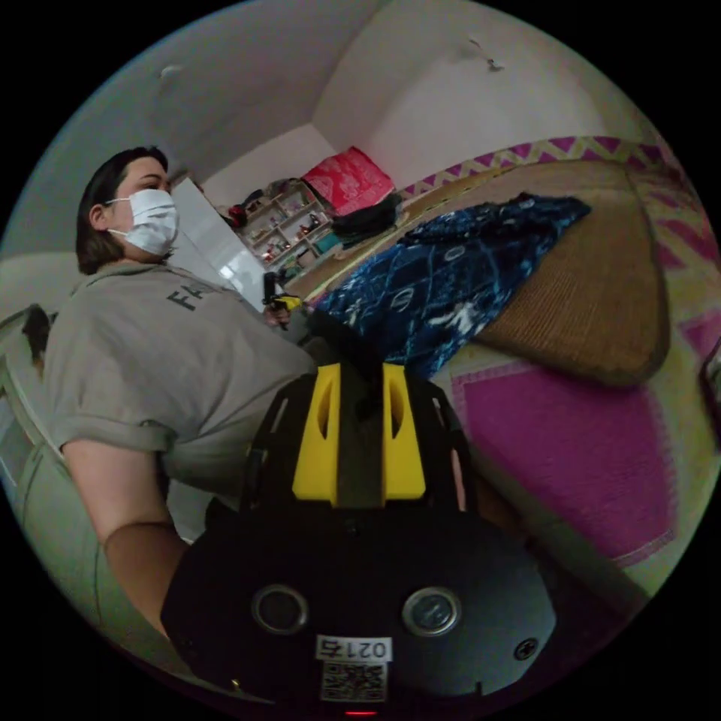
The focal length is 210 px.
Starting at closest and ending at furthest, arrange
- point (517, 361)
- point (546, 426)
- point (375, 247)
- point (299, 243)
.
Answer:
point (546, 426) < point (517, 361) < point (375, 247) < point (299, 243)

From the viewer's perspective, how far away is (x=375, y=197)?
2649 mm

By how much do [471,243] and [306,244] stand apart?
3401 mm

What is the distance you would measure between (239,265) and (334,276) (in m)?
2.310

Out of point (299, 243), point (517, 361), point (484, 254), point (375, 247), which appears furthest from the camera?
point (299, 243)

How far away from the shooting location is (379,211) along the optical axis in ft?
3.056

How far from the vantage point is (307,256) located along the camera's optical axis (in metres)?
3.130

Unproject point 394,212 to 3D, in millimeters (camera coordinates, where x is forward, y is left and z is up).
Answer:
(914, -160, 776)

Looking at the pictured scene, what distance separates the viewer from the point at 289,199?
2.749m

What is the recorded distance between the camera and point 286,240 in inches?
117.52

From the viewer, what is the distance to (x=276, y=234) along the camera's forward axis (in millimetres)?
2922

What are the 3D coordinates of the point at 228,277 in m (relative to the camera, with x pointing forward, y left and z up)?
(2.431, 1.842, 1.204)

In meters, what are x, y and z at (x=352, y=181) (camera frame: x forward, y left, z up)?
(2.533, 0.162, 2.813)

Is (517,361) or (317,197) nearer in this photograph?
(517,361)

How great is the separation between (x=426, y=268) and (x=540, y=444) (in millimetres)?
444

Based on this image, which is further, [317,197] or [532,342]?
[317,197]

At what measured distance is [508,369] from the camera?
0.205m

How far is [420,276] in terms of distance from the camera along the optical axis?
452 millimetres

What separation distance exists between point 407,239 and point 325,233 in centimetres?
309.3

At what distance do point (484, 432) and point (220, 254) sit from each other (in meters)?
3.302

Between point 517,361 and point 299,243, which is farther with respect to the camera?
point 299,243

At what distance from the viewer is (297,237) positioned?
298.3 cm

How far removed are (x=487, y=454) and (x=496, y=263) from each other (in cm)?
31.6
